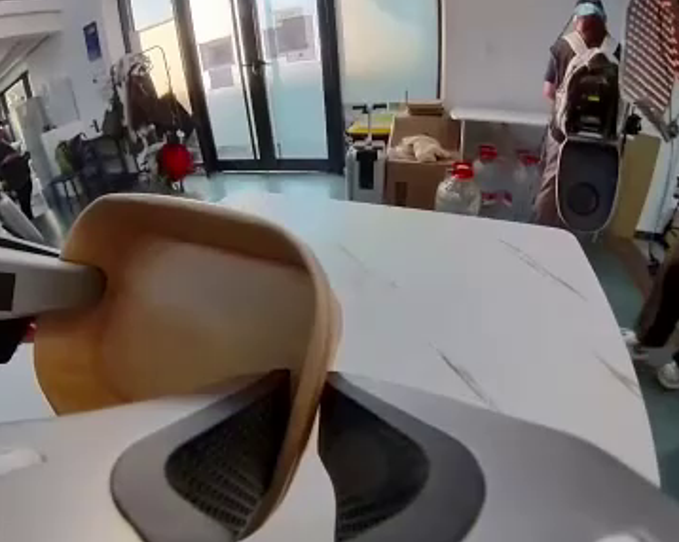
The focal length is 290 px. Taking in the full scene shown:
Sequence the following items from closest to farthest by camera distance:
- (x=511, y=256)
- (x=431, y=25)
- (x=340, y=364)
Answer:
(x=340, y=364) < (x=511, y=256) < (x=431, y=25)

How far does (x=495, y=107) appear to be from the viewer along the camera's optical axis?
5.913 feet

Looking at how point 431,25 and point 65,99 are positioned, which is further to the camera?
point 65,99

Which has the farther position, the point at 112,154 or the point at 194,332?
the point at 112,154

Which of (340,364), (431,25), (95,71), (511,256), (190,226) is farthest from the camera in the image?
(95,71)

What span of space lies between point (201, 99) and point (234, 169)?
0.863 meters

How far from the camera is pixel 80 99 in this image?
2442mm

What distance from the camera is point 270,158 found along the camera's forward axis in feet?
9.192

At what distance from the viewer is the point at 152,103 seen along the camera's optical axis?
2228 millimetres

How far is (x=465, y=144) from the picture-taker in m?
1.654

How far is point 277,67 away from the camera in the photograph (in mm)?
2225

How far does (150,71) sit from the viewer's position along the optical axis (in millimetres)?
2055

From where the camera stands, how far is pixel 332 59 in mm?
2071

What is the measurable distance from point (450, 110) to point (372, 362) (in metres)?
2.113

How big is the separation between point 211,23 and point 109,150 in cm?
204.7

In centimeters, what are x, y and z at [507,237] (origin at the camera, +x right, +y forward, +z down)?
(25.6, 40.9, -4.5)

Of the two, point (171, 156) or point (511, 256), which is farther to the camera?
point (171, 156)

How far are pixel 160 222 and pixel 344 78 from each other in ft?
8.667

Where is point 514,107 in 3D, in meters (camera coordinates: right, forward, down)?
(1.330, 1.763, -1.163)

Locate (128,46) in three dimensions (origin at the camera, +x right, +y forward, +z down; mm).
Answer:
(-2429, 2185, -2569)

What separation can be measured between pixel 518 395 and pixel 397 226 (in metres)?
0.295

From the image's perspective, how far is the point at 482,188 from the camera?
1742mm

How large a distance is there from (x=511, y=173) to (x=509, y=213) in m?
0.270
